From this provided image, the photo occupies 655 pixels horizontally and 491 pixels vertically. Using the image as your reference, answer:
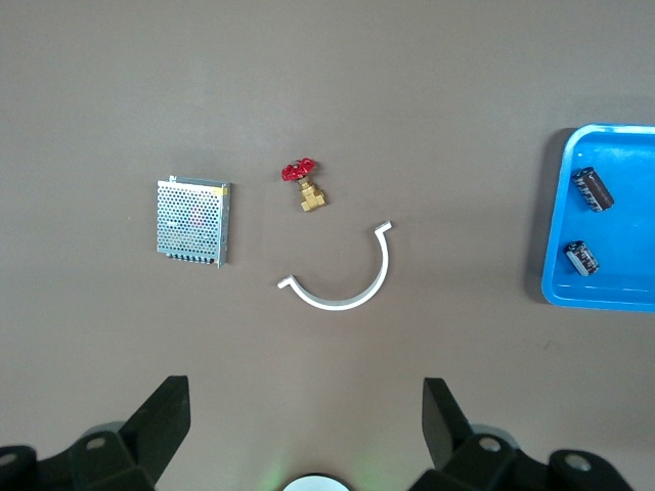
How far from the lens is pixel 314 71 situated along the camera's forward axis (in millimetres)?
570

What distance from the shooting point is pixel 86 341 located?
0.690 m

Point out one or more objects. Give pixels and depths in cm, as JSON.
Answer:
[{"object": "capacitors", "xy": [594, 190], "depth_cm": 55.2}]

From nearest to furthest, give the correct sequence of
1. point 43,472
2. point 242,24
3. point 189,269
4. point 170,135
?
point 43,472 < point 242,24 < point 170,135 < point 189,269

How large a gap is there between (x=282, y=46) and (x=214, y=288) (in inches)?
15.25

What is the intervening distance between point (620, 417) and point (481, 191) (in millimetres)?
453

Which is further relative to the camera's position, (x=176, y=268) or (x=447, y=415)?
(x=176, y=268)

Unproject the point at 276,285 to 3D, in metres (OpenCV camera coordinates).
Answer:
(-0.088, 0.059, 0.645)

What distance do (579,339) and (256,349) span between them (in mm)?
528

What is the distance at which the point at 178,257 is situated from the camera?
614 mm

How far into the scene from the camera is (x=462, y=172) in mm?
587

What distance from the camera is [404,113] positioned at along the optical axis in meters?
0.574

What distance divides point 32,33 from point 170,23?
0.211 m

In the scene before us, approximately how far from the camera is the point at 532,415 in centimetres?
66.5

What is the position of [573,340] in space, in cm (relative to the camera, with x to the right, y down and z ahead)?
(39.0, 14.5, 63.2)

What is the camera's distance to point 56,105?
1.985ft

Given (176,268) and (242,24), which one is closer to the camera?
(242,24)

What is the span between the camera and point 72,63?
0.590 metres
